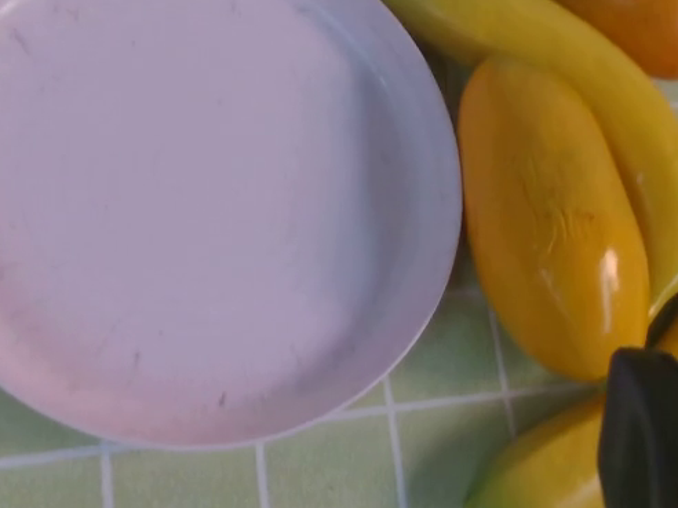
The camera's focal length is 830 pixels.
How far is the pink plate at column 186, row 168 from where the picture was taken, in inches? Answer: About 11.4 in
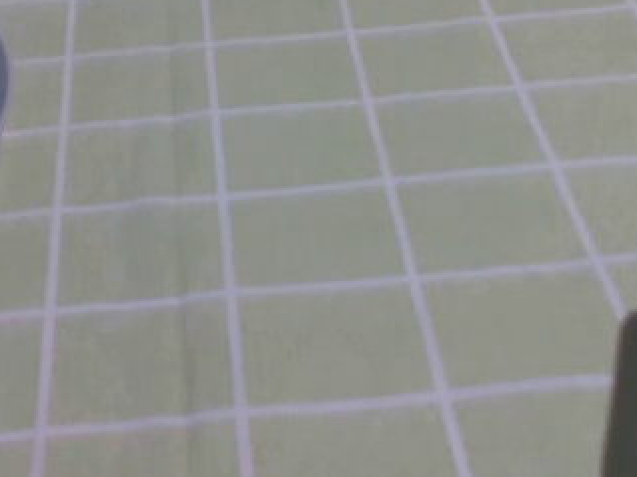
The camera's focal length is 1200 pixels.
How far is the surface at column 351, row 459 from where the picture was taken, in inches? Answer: About 10.9 in
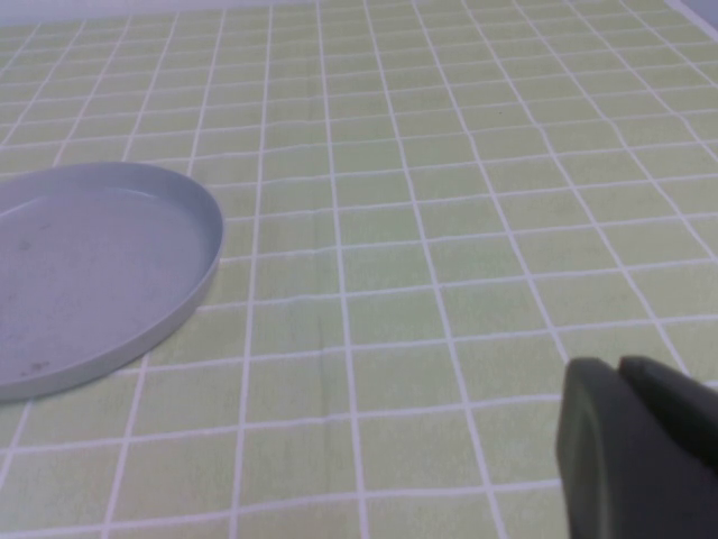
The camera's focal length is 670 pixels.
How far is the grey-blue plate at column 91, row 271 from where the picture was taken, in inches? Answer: About 14.2 in
